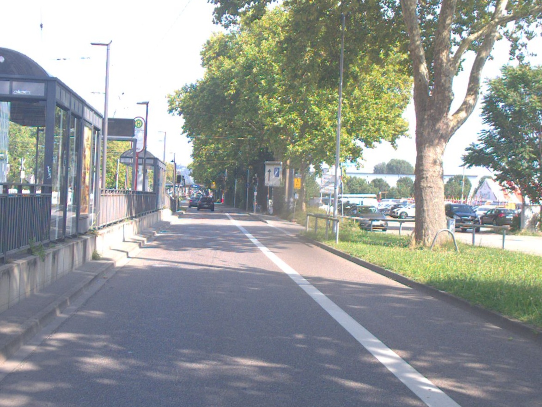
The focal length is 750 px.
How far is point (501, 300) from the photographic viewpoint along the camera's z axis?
10.1 meters

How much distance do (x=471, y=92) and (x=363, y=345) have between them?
1671cm

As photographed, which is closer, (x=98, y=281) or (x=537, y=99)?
(x=98, y=281)

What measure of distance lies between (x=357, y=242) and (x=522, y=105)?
2337 cm

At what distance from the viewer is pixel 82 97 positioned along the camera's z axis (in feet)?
45.6

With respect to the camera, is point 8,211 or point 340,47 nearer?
point 8,211

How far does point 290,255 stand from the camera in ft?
61.0

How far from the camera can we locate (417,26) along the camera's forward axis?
23574 millimetres

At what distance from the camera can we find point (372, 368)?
6.67 m

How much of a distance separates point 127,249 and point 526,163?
31.8 meters

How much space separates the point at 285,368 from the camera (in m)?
6.57

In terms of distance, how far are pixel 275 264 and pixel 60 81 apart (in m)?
6.28

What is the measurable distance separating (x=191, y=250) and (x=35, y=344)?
12353 mm

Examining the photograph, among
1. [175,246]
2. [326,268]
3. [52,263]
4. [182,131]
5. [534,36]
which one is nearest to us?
[52,263]

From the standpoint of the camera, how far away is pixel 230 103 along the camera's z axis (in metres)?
60.6

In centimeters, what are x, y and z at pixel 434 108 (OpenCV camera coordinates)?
(489, -271, 2277)

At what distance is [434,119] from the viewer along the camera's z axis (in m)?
22.7

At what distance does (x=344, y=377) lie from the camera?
6.35m

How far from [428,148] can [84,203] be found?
11614mm

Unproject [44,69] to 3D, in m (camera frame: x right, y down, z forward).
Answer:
(-3.59, -2.03, 11.58)

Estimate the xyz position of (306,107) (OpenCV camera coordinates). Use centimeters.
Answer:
(235, -609, 5024)

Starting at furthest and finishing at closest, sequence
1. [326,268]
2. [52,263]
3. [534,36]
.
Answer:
[534,36] → [326,268] → [52,263]

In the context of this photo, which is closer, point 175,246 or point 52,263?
point 52,263
